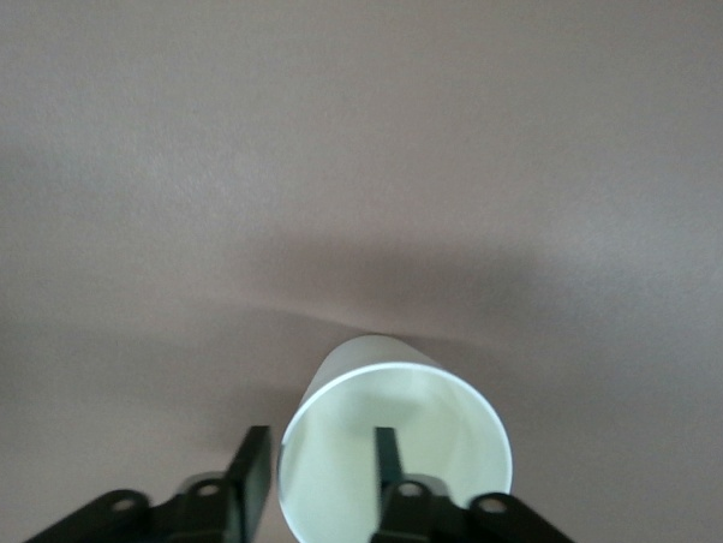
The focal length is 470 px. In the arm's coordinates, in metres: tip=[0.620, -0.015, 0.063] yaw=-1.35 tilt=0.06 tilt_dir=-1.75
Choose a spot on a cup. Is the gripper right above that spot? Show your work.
Cup: at (374, 381)
Spot straight below the gripper: (321, 416)
Offset right in the picture: about 0.026 m
Offset up in the picture: about 0.013 m
Picture right, in the arm's axes = (cos(yaw), sin(yaw)) = (cos(-1.35), sin(-1.35)) = (0.219, -0.976)
Picture up, in the arm's axes = (-sin(yaw), cos(yaw)) = (0.976, 0.219)
Move = offset right * picture right + offset up * picture up = 0.026 * (0.219, -0.976) + 0.013 * (0.976, 0.219) = (0.018, -0.023) m
Target = tip + move = (0.620, -0.015) + (0.018, -0.023) = (0.638, -0.038) m
Length of the move = sqrt(0.018^2 + (-0.023)^2) = 0.029 m
Lined up (within 0.02 m)? 0.029 >= 0.02, so no
